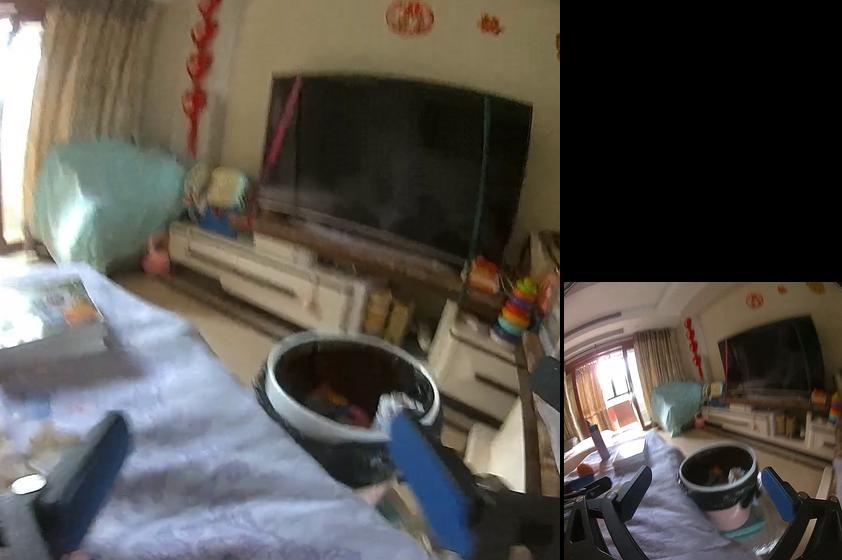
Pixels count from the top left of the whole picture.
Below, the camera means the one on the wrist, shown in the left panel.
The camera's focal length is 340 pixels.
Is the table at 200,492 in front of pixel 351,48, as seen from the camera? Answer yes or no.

yes

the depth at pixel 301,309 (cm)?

around 145.4 cm

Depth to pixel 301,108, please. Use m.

around 1.493 m

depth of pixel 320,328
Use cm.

around 141.2 cm

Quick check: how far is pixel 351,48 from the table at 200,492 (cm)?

around 184.3 cm

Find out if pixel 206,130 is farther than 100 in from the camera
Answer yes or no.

no

